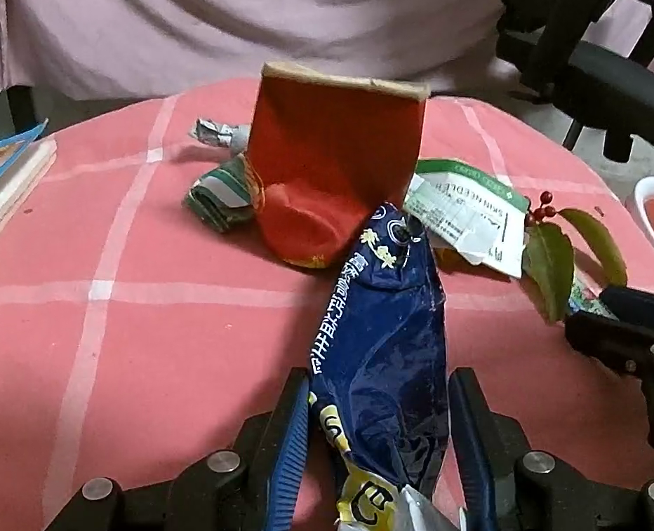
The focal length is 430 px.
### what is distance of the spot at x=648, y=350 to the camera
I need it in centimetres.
12.0 centimetres

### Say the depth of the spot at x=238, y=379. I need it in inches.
5.1 inches

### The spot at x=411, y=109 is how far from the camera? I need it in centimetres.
13.2 centimetres

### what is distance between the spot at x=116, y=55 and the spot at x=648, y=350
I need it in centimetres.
99.2 centimetres

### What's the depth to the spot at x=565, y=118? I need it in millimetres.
1108 millimetres

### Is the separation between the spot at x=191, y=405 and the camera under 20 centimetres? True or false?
true

